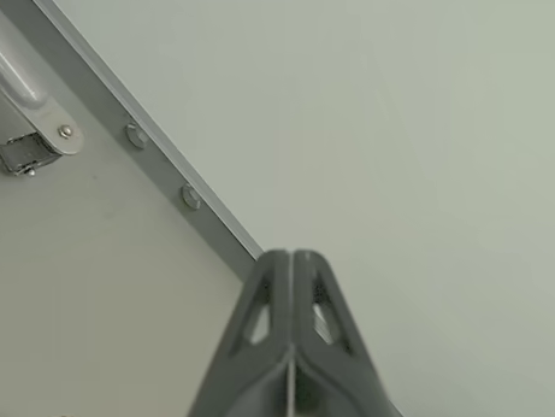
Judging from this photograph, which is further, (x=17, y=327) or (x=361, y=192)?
(x=361, y=192)

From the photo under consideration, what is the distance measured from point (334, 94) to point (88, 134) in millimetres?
312

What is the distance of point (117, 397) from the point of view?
0.61 meters

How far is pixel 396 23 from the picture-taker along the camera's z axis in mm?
581

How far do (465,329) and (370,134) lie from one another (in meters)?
0.32

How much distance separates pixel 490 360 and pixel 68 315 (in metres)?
0.57

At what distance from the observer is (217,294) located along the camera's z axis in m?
0.80

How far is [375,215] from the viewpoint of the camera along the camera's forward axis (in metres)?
0.71

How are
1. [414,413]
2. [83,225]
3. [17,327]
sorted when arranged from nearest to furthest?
[17,327], [83,225], [414,413]

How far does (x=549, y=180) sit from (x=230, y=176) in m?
0.37

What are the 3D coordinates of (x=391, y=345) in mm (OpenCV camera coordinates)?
(168, 195, 834)

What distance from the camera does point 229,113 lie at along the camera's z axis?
2.233ft

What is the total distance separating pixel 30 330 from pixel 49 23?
0.37m

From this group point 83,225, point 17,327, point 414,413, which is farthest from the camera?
point 414,413

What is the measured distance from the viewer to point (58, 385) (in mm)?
560

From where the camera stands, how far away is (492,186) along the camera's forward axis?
65.6 cm

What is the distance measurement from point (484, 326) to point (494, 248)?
132 millimetres

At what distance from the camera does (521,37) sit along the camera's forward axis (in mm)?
561

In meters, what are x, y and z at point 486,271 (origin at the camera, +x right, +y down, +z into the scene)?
(0.263, 0.078, 0.725)

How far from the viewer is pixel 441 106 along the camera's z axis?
618 millimetres

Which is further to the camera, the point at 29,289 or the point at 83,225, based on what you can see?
the point at 83,225

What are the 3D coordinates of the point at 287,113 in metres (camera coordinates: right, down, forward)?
(0.013, -0.108, 0.664)
